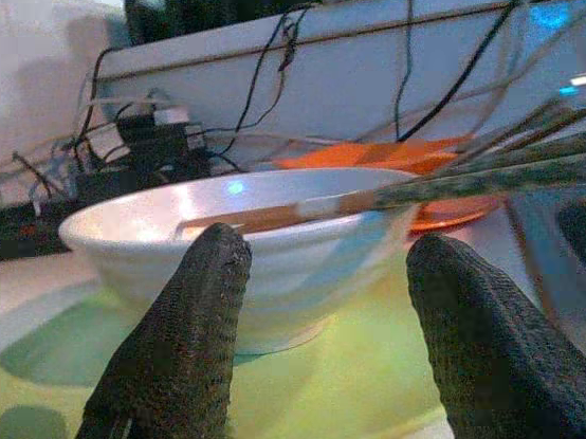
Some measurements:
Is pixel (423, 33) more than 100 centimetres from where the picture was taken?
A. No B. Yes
A
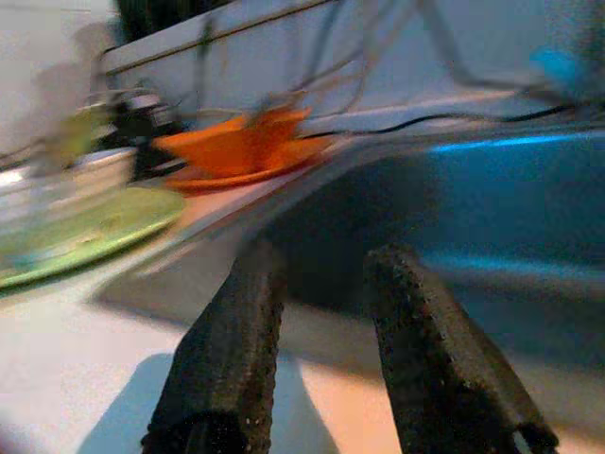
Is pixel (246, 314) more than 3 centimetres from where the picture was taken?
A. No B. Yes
B
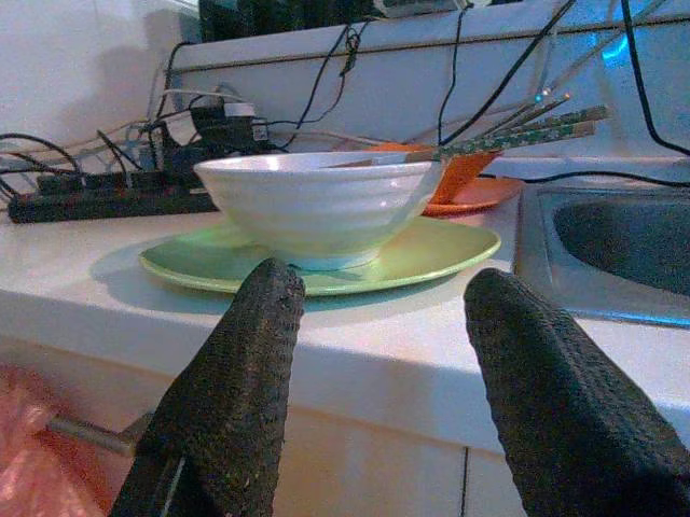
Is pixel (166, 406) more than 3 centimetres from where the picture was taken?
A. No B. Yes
B
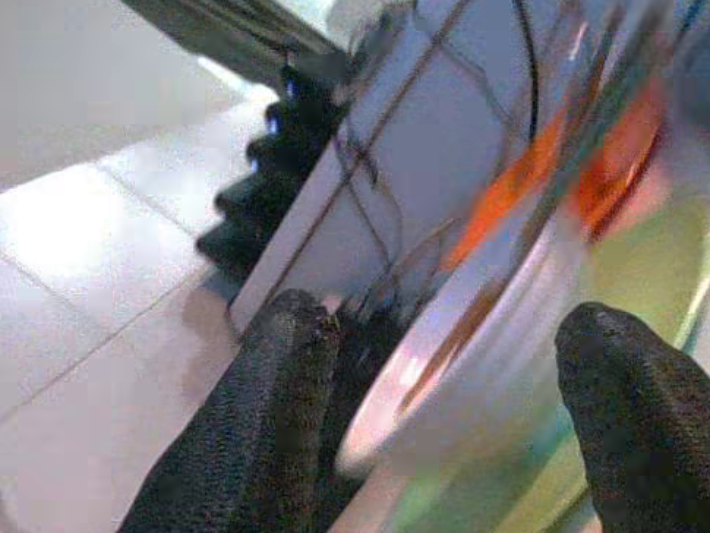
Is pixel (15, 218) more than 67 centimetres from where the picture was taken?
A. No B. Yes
B
